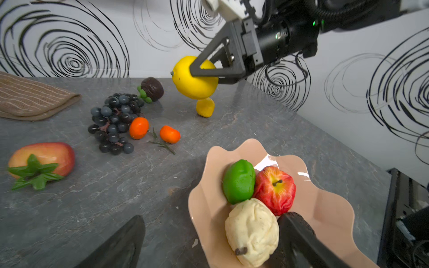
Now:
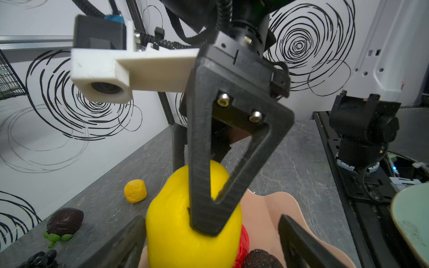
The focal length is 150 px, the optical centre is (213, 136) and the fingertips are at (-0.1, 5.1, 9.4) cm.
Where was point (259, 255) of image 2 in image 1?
[299, 218]
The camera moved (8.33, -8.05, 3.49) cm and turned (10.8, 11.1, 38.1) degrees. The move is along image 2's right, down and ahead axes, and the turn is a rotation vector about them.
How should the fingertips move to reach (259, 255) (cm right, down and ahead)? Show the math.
In image 1: (299, 218)
Lens distortion: small
Without the rotation = (299, 218) rotated by (-10.8, -11.1, -38.1) degrees = (309, 182)
Disparity in y = 182 - 255 = -73 px
Pixels from centre = 182 - 136 = 46 px
Depth = (focal length · move down - pixels from centre · move ahead) / disparity = (150 · (-8.05) - 46 · 3.49) / (-73) = (-1207.5 - 160.54) / (-73) = -1368.04 / (-73) = 18.7 cm
Right of the camera ≈ 5.8 cm
Down from the camera ≈ 14.0 cm
From the fingertips = (right, down, depth) - fingertips = (5.8, 14.0, 18.7) - (-0.1, 5.1, 9.4) = (5.9, 8.9, 9.3) cm
If I closed now, would that point be between the fingertips? no
